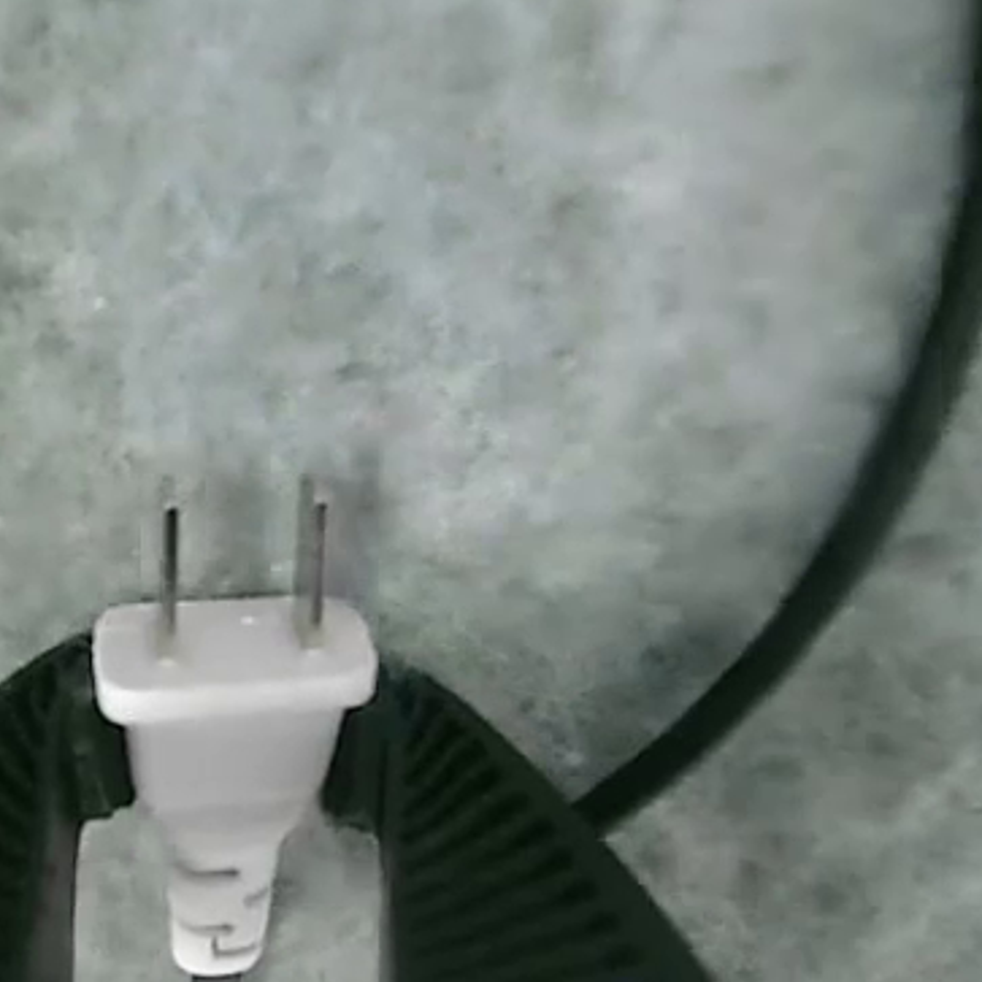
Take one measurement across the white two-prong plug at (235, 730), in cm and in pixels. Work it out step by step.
Real size ≈ 2.2 cm
Edges: (130, 762), (371, 690)
Apparent size = √((371 − 130)² + (762 − 690)²) = 252 px
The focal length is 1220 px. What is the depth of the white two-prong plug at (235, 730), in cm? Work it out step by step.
Depth = focal length × real size / apparent size = 1220 × 2.2 / 252 = 10.7 cm
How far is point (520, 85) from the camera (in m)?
0.095
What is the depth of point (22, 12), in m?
0.094
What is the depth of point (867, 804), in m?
0.125
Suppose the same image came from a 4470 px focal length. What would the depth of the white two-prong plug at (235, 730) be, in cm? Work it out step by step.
Depth = focal length × real size / apparent size = 4470 × 2.2 / 252 = 39.0 cm
